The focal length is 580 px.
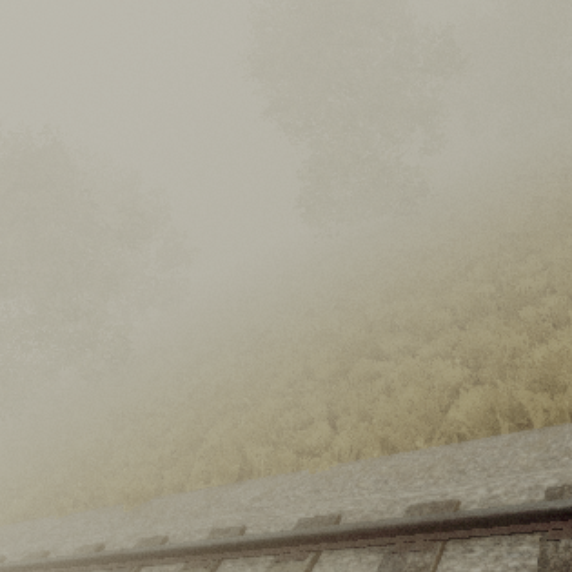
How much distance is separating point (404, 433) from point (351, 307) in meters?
9.32

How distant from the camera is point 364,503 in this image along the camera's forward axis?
21.1ft

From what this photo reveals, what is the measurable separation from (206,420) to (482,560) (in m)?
9.49

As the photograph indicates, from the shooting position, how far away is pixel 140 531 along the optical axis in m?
8.74

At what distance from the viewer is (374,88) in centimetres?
3194

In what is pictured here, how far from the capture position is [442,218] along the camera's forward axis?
26590 millimetres

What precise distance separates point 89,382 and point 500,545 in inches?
1004

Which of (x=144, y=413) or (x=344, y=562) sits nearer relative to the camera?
(x=344, y=562)

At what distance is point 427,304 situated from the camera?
14002 mm

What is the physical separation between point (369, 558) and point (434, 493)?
99 centimetres

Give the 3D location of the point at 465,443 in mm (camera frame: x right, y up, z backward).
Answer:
(2179, -1883, -6983)

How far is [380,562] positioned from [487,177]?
3293cm

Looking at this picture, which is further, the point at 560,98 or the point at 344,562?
the point at 560,98

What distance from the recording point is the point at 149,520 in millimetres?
9281

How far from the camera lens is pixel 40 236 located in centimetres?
2323

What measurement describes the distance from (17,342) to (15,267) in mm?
3630

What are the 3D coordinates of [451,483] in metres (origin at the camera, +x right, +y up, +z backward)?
(1.77, -2.08, -6.19)

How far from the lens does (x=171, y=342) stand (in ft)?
96.0

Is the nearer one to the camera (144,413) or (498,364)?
(498,364)

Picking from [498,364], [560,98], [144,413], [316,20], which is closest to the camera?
[498,364]

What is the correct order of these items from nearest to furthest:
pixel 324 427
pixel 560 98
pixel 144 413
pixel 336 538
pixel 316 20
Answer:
1. pixel 336 538
2. pixel 324 427
3. pixel 144 413
4. pixel 316 20
5. pixel 560 98
